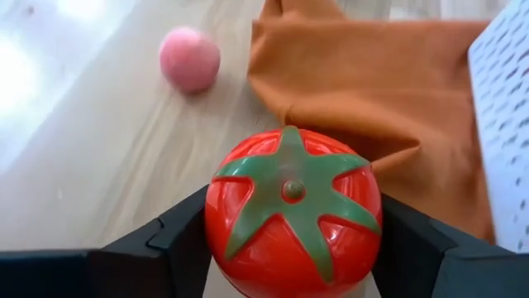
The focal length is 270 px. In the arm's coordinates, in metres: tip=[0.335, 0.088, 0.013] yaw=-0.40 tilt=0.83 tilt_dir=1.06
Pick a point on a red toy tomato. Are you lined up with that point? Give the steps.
Red toy tomato: pixel (291, 210)
Going straight down, the gripper lands at: (290, 198)
Offset right in the picture ≈ -0.007 m
Offset up in the picture ≈ -0.015 m
Picture right, in the arm's axes = (cos(yaw), sin(yaw)) = (cos(-0.40), sin(-0.40)) = (0.921, -0.389)
Picture up, in the arm's axes = (-sin(yaw), cos(yaw)) = (0.389, 0.921)
Move = offset right × picture right + offset up × picture up = -0.007 × (0.921, -0.389) + (-0.015) × (0.389, 0.921) = (-0.012, -0.011) m
Target = tip + move = (0.335, 0.088) + (-0.012, -0.011) = (0.323, 0.077) m
Distance to move = √((-0.012)² + (-0.011)²) = 0.016 m
Lined up (within 0.02 m)? 0.016 < 0.02, so yes
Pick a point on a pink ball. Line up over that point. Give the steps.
Pink ball: pixel (191, 60)
Going straight down, the gripper lands at: (290, 198)
Offset right in the picture ≈ -0.049 m
Offset up in the picture ≈ 0.073 m
Picture right, in the arm's axes = (cos(yaw), sin(yaw)) = (cos(-0.40), sin(-0.40)) = (0.921, -0.389)
Picture up, in the arm's axes = (-sin(yaw), cos(yaw)) = (0.389, 0.921)
Move = offset right × picture right + offset up × picture up = -0.049 × (0.921, -0.389) + 0.073 × (0.389, 0.921) = (-0.017, 0.086) m
Target = tip + move = (0.335, 0.088) + (-0.017, 0.086) = (0.318, 0.174) m
Distance to move = √((-0.017)² + 0.086²) = 0.088 m
Lined up before the move (within 0.02 m)? 0.088 ≥ 0.02, so no
